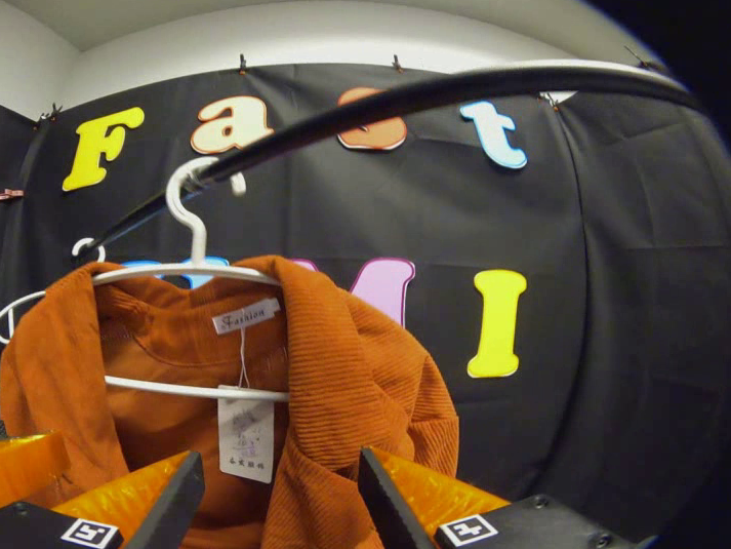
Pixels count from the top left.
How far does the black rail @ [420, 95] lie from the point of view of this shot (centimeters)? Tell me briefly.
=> From the viewpoint of this photo, the black rail @ [420, 95] is 13.1 centimeters away.
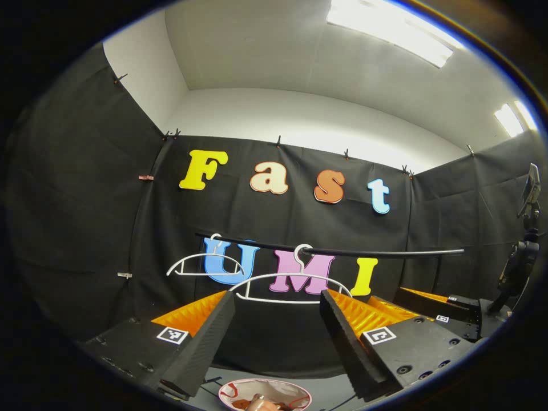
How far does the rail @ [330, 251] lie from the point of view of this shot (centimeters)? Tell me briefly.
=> From the viewpoint of this photo, the rail @ [330, 251] is 42.3 centimeters away.
